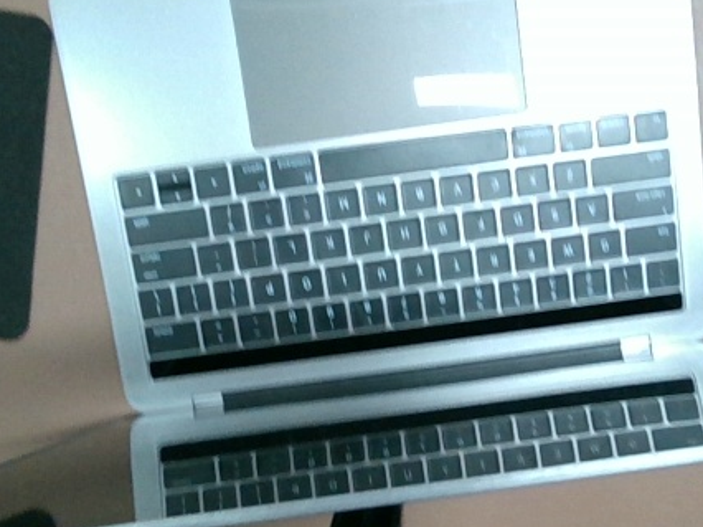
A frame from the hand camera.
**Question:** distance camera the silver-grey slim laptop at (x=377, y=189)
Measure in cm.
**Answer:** ~31.3 centimetres

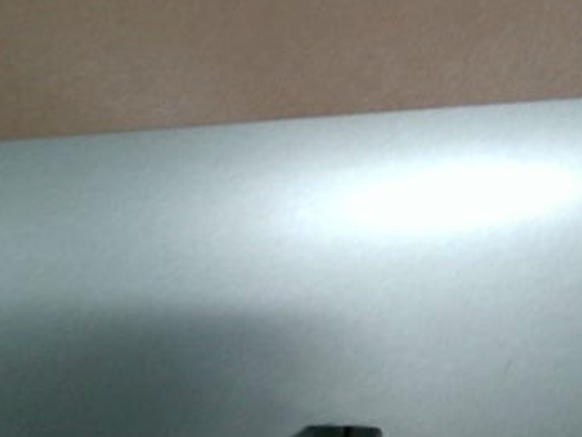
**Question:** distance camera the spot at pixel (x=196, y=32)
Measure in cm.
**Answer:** ~17.5 centimetres

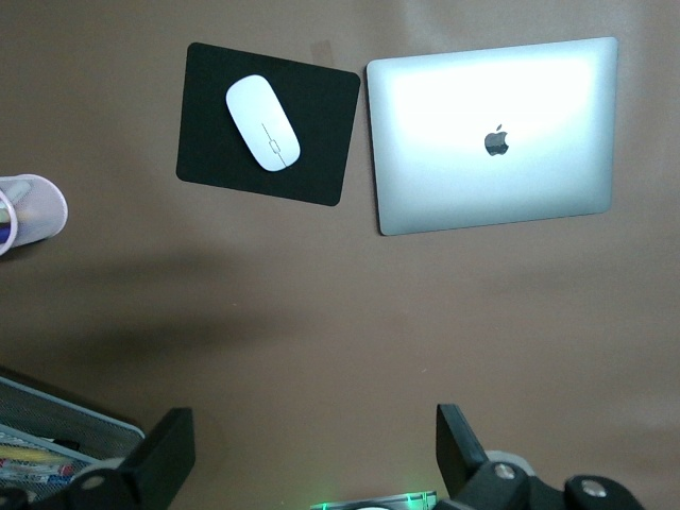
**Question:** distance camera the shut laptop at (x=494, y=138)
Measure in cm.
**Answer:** ~50.5 centimetres

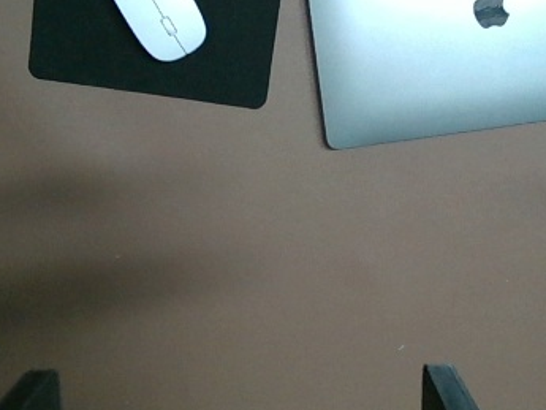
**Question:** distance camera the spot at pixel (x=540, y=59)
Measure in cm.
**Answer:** ~51.5 centimetres

